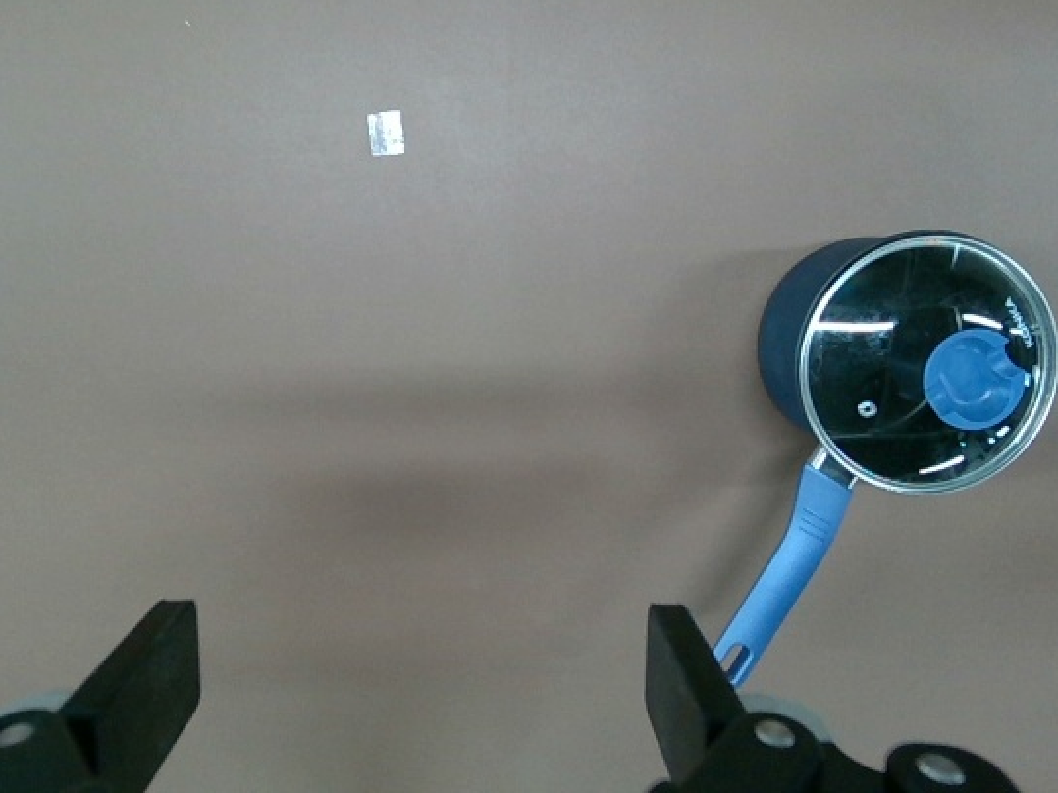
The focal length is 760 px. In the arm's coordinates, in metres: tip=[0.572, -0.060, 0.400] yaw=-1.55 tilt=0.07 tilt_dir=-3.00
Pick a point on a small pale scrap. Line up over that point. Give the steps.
Small pale scrap: pixel (381, 124)
Spot straight below the gripper: (454, 325)
Gap right in the picture ≈ -0.050 m
Gap up in the picture ≈ 0.147 m
Picture right, in the arm's axes = (cos(yaw), sin(yaw)) = (cos(-1.55), sin(-1.55)) = (0.021, -1.000)
Picture up, in the arm's axes = (-sin(yaw), cos(yaw)) = (1.000, 0.021)
Move = gap right × picture right + gap up × picture up = -0.050 × (0.021, -1.000) + 0.147 × (1.000, 0.021) = (0.146, 0.053) m
New position = tip + move = (0.572, -0.060) + (0.146, 0.053) = (0.718, -0.007) m
Length of the move = √(0.146² + 0.053²) = 0.155 m
Lined up to begin with (within 0.02 m)? 0.155 ≥ 0.02, so no
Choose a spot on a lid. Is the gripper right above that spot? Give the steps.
Lid: pixel (931, 346)
Spot straight below the gripper: (454, 325)
Gap right in the picture ≈ 0.298 m
Gap up in the picture ≈ -0.002 m
Picture right, in the arm's axes = (cos(yaw), sin(yaw)) = (cos(-1.55), sin(-1.55)) = (0.021, -1.000)
Picture up, in the arm's axes = (-sin(yaw), cos(yaw)) = (1.000, 0.021)
Move = gap right × picture right + gap up × picture up = 0.298 × (0.021, -1.000) + (-0.002) × (1.000, 0.021) = (0.004, -0.298) m
New position = tip + move = (0.572, -0.060) + (0.004, -0.298) = (0.576, -0.358) m
Length of the move = √(0.004² + (-0.298)²) = 0.298 m
Lined up (within 0.02 m)? 0.298 ≥ 0.02, so no
